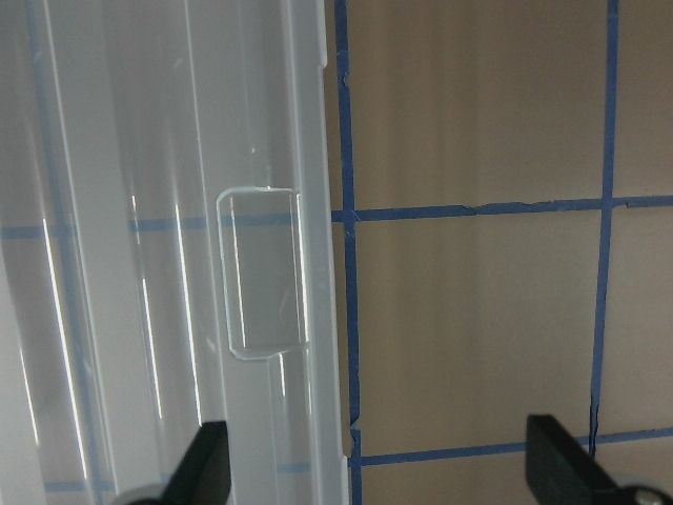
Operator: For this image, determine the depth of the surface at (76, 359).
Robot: Somewhere near 43.4 centimetres.
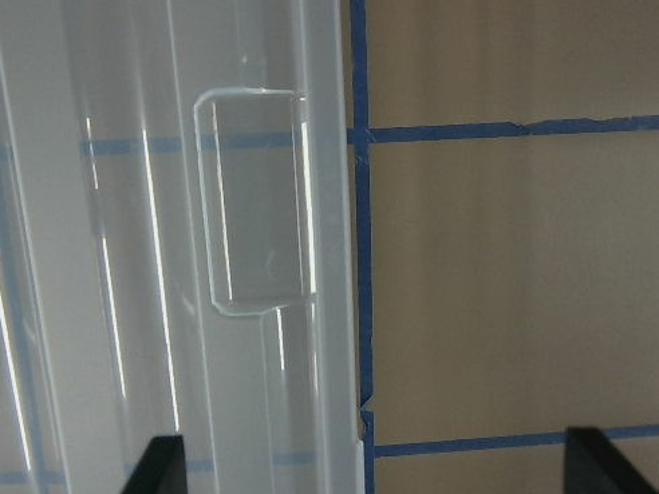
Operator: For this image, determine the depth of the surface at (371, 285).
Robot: Somewhere near 44.8 centimetres.
